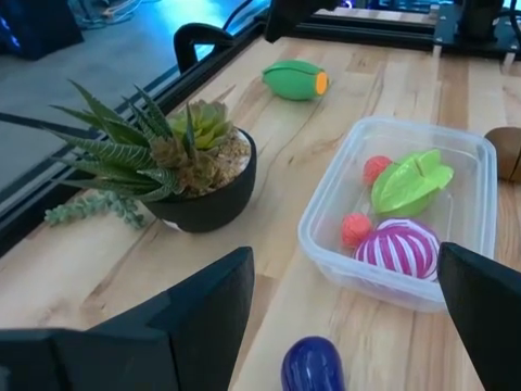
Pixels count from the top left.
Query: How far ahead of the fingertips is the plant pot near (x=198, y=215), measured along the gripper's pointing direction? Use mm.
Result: Looks like 149 millimeters.
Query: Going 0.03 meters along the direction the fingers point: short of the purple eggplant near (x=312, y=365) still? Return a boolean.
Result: True
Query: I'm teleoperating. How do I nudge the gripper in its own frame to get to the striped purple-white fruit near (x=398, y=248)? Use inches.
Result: It's 1.8 inches right, 2.1 inches down and 4.3 inches forward.
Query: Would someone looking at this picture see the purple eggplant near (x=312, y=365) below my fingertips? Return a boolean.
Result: True.
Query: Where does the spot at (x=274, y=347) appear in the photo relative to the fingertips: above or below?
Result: In the photo, the spot at (x=274, y=347) is below the fingertips.
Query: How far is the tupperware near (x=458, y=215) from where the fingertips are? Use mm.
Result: Around 233 millimeters, I'd say.
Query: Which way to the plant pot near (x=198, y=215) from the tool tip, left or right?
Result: Left, I think.
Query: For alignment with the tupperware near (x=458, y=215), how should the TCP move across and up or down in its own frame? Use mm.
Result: The sideways and vertical offset from the gripper's axis to the tupperware near (x=458, y=215) is 119 millimeters right and 63 millimeters down.
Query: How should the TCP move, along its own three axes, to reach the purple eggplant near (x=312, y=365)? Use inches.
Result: Measured from the fingertips in the gripper frame, the purple eggplant near (x=312, y=365) lies 0.4 inches left, 3.8 inches down and 2.1 inches forward.
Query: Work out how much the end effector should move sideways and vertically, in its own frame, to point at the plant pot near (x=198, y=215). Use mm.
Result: The alignment correction needed for the plant pot near (x=198, y=215) in the gripper's frame is 97 millimeters left and 47 millimeters down.
